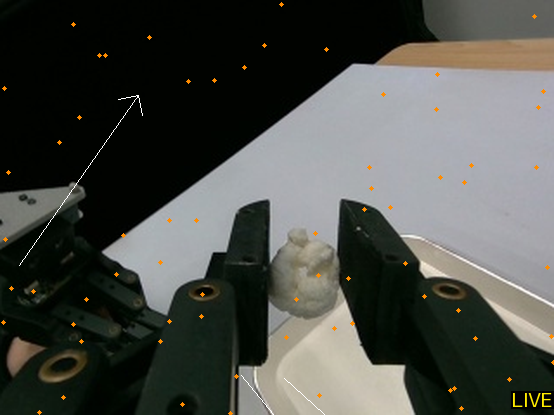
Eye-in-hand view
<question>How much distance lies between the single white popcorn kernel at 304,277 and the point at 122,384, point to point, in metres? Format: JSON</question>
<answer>{"estimate_m": 0.040}</answer>
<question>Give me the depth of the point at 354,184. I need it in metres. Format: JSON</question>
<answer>{"estimate_m": 0.376}</answer>
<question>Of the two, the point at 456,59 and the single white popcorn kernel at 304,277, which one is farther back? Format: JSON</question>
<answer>{"estimate": "point at 456,59"}</answer>
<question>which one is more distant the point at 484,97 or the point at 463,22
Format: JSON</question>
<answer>{"estimate": "point at 463,22"}</answer>
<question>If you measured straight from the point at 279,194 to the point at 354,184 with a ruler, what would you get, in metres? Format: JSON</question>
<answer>{"estimate_m": 0.089}</answer>
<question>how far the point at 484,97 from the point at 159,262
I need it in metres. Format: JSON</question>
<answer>{"estimate_m": 0.391}</answer>
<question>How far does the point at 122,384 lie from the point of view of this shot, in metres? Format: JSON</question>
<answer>{"estimate_m": 0.060}</answer>
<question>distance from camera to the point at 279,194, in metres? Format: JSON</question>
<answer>{"estimate_m": 0.426}</answer>
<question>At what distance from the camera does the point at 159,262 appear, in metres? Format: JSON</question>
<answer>{"estimate_m": 0.439}</answer>
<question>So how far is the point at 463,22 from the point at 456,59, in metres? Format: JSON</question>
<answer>{"estimate_m": 0.601}</answer>
